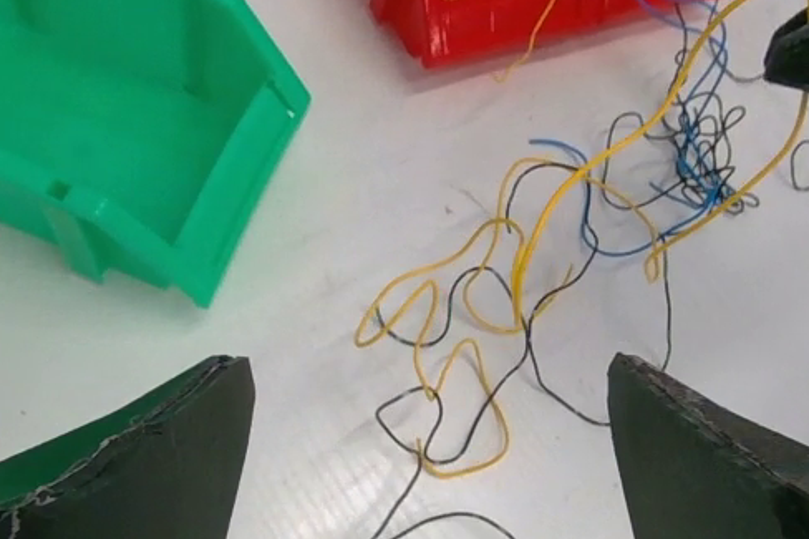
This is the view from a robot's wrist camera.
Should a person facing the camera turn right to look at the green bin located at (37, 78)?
yes
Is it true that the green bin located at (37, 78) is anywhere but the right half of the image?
yes
